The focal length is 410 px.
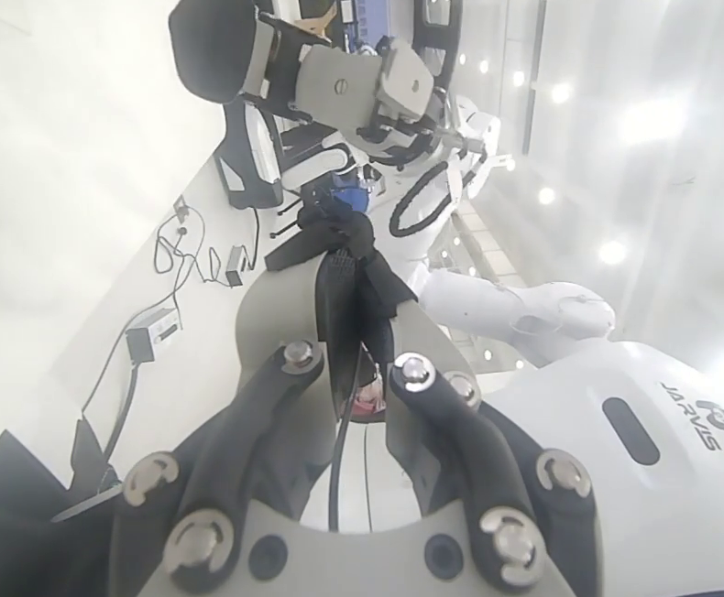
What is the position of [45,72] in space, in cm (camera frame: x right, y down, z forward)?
(-25.9, -18.7, 32.4)

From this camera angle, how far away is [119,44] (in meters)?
0.429

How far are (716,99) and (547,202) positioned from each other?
225.5cm

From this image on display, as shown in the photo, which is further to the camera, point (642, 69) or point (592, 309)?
point (642, 69)

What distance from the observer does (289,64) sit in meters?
0.223

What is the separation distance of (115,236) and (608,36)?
5.488 metres

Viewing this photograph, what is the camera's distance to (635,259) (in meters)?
4.457

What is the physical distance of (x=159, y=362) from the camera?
166.2cm

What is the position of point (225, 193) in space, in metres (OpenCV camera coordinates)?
(-0.843, -0.662, 2.492)

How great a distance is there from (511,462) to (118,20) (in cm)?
57.5

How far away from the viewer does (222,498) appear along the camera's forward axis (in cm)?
6.7

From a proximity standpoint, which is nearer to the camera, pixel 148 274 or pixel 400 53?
pixel 400 53

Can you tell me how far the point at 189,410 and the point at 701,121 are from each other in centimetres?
465.7

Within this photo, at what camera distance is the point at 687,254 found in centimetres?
391.6

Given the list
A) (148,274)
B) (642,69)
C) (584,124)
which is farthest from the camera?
(584,124)

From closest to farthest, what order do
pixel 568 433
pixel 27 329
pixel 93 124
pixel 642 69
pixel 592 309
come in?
pixel 27 329, pixel 93 124, pixel 568 433, pixel 592 309, pixel 642 69

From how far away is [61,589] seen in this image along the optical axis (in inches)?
24.25

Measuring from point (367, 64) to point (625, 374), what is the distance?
416 millimetres

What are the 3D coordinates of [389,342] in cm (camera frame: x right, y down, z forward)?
(0.7, 1.1, 10.8)

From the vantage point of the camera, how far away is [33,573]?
604 millimetres

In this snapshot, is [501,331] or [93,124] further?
[501,331]

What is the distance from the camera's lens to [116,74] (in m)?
0.423

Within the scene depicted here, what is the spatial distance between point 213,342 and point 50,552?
1.632 metres
